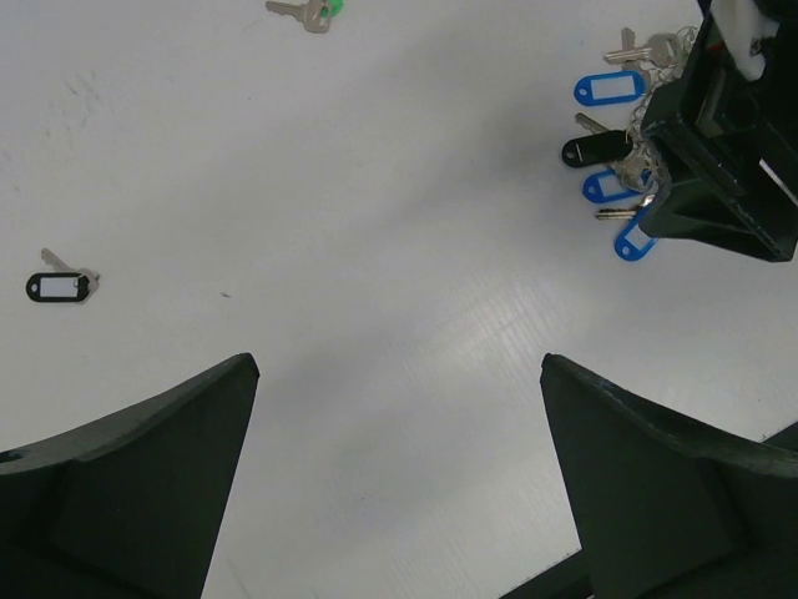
the black-tagged key at pixel (611, 146) side-to-side offset from the jaws: right 14.9 centimetres
the small key at pixel (661, 50) left or right of hand: right
side offset from the fingertips to the blue tag at pixel (625, 86): right 16.2 centimetres
gripper advance needed to reach the black-tagged key at pixel (611, 146): 22.2 centimetres
gripper advance needed to reach the blue tag at pixel (625, 86): 26.2 centimetres
